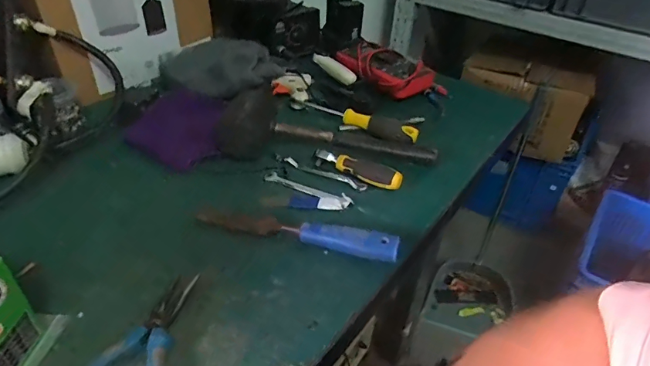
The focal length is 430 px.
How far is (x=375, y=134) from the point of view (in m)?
0.63

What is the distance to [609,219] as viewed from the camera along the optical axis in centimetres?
132.5

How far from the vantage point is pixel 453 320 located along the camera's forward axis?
4.404 feet

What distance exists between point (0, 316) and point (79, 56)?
0.45 meters

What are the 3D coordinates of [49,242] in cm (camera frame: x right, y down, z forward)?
(-28.7, 6.2, 44.7)

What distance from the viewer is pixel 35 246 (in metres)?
0.44

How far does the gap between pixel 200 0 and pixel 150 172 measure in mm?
369

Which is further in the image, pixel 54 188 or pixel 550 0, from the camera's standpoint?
pixel 550 0

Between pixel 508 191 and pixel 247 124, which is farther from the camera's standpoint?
pixel 508 191

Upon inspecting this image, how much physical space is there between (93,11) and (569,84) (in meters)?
1.34

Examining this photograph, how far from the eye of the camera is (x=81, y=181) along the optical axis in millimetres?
509

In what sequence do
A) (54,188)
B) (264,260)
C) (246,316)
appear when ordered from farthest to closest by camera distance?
(54,188) → (264,260) → (246,316)

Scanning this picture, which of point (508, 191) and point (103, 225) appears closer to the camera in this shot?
point (103, 225)

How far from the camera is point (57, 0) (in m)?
0.59

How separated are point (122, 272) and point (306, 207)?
207 mm

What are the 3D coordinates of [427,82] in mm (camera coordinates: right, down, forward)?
(175, -172, 732)

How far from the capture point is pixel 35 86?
0.56 meters

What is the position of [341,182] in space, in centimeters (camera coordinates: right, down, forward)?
(2.1, 0.0, 54.6)

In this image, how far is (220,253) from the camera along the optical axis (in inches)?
17.66

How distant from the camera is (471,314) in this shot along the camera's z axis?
136.9cm

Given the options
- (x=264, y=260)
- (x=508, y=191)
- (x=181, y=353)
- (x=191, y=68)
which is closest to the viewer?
(x=181, y=353)

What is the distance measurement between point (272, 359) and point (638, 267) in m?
1.27

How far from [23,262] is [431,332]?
1126 mm
